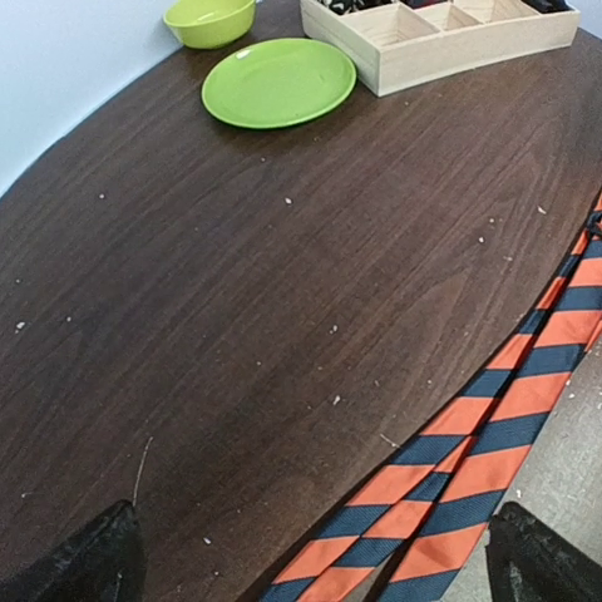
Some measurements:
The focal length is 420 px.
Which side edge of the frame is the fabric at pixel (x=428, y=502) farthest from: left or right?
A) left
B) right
A
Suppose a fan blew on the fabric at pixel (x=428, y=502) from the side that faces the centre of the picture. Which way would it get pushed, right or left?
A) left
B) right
B
